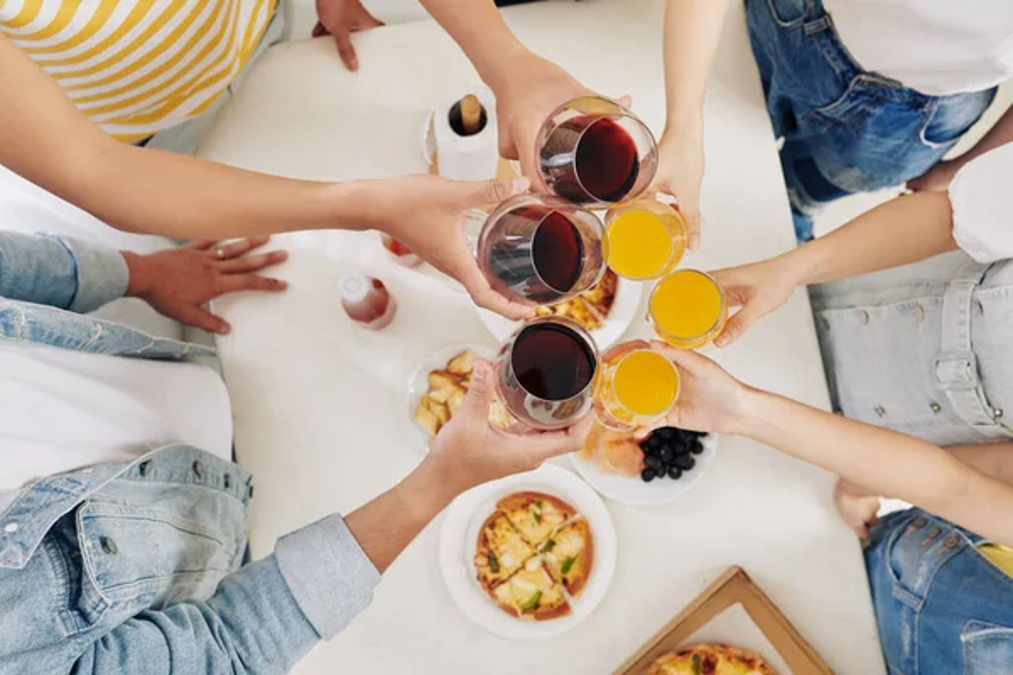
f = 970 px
The camera is separated from the plate with food seen at (529, 554) by 1.37 m.
The camera depth at the small pizza on plate seen at (534, 556) is 1.37 m.
The photo places the white ceramic dish seen at (468, 537) at a depth of 1.40 m.
From the lens, the point at (872, 451) is about 1.27 m away.
